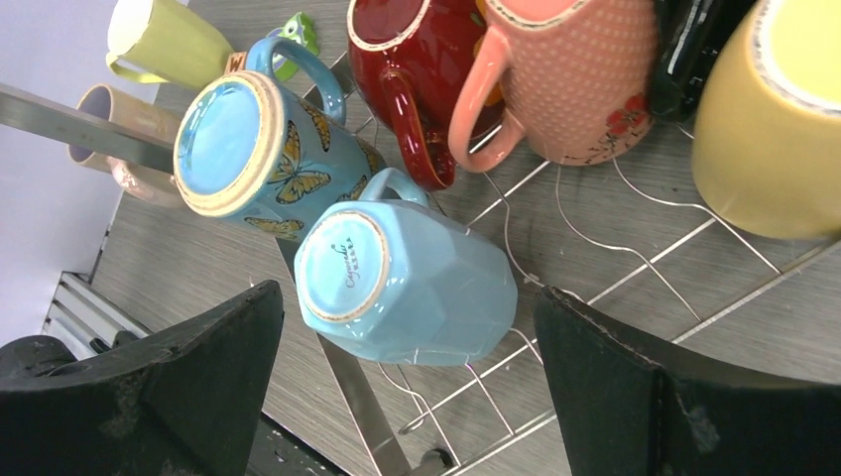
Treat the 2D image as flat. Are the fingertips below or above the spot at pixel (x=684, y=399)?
The fingertips appear above the spot at pixel (x=684, y=399) in the 2D image.
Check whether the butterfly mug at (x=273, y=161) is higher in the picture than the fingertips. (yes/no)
Yes.
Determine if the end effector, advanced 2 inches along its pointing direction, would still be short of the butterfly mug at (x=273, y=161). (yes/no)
Yes
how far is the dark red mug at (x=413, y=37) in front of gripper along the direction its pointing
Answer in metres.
0.144 metres from the fingertips.
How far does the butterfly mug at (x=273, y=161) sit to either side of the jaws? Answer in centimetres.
Around 6.7 centimetres to the left.
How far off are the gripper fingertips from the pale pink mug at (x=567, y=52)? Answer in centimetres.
Approximately 11.4 centimetres.
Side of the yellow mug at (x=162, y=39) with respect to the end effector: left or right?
Left for the yellow mug at (x=162, y=39).
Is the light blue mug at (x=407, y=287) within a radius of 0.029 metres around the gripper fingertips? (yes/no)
Yes
